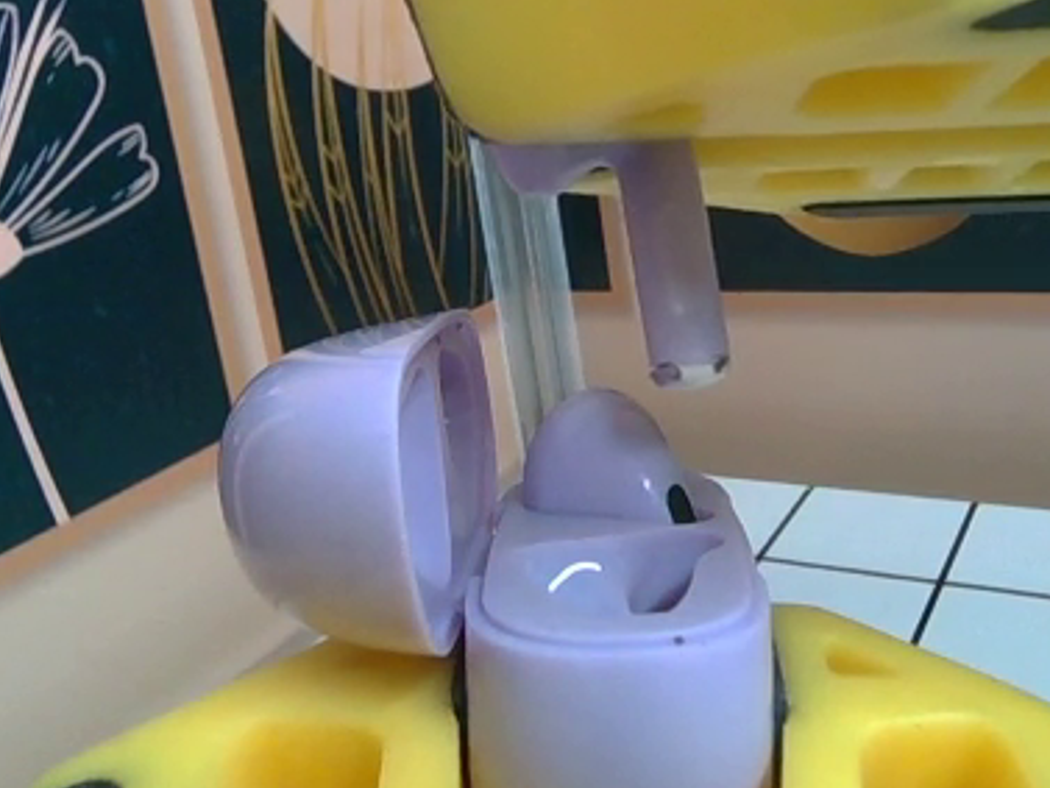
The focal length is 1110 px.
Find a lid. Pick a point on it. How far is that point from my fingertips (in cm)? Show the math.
Where the fingertips would meet: at (623, 663), depth ≈ 9.4 cm
Lid: at (355, 477), depth ≈ 7.7 cm
Ahead = object depth − fingertip depth = 7.7 − 9.4 = -1.7 cm
Right of the fingertips ≈ -1.9 cm
Down from the fingertips ≈ -1.9 cm
Distance = √(ahead² + right² + down²) = √((-1.7)² + (-1.9)² + (-1.9)²) = 3.2 cm
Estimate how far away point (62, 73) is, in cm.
51.0
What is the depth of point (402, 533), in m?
0.077
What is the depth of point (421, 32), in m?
0.080
